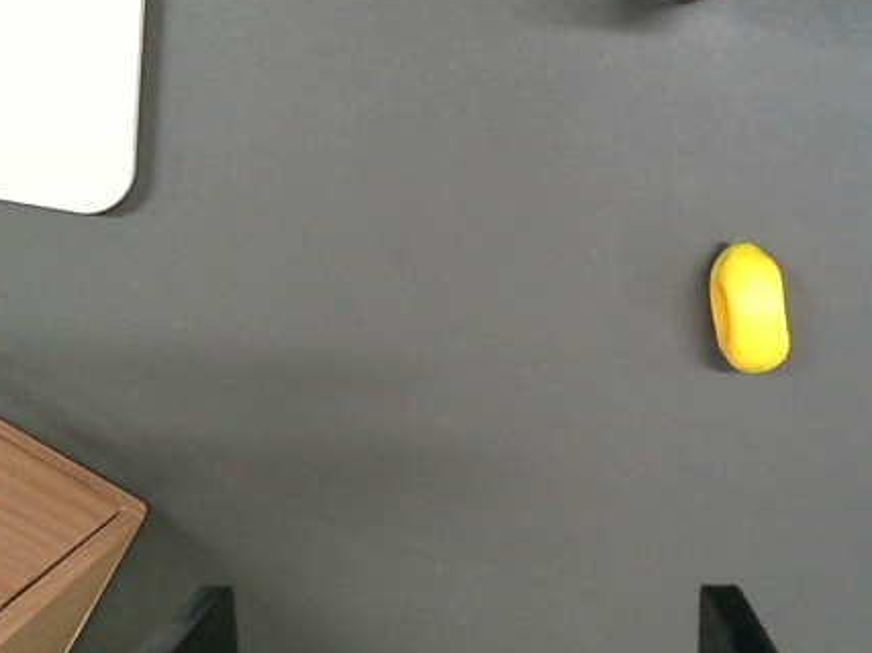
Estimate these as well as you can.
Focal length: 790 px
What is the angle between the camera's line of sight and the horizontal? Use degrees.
75
